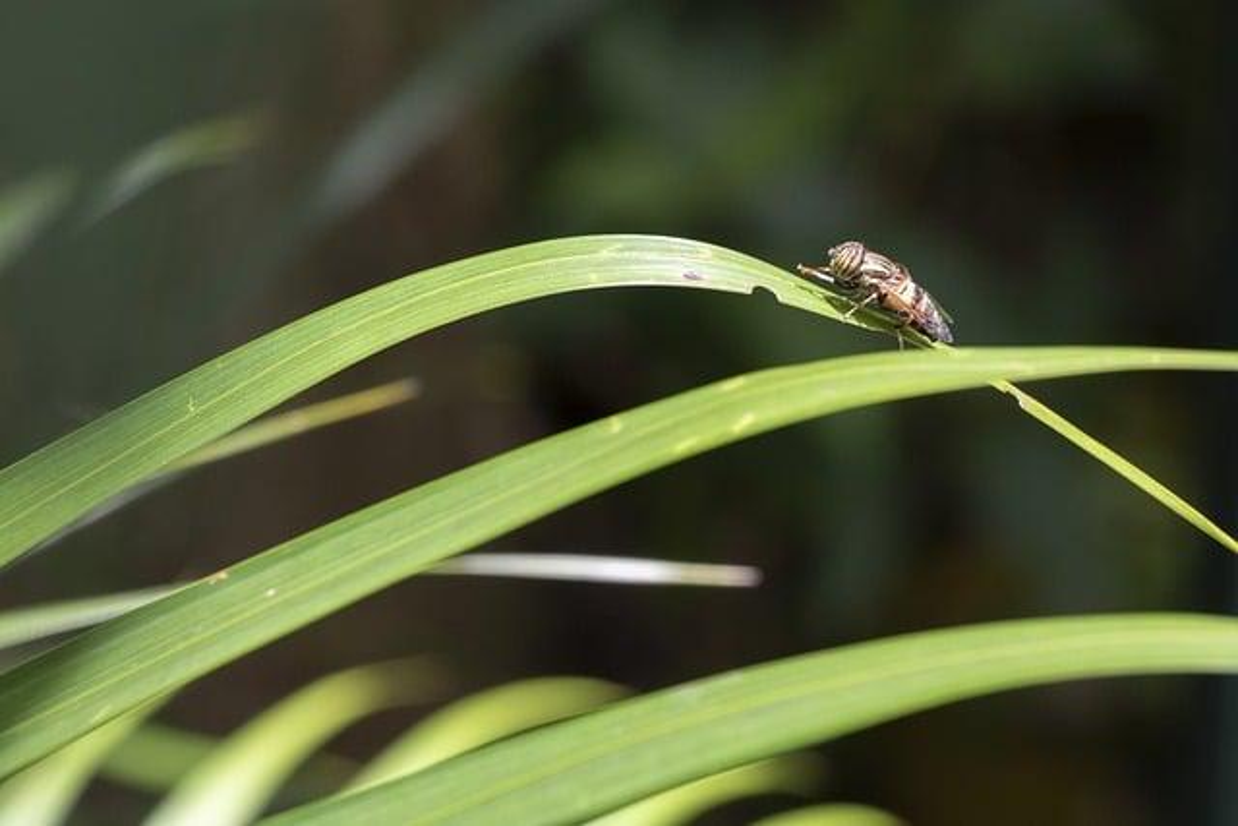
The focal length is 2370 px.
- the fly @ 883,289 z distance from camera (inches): 6.6
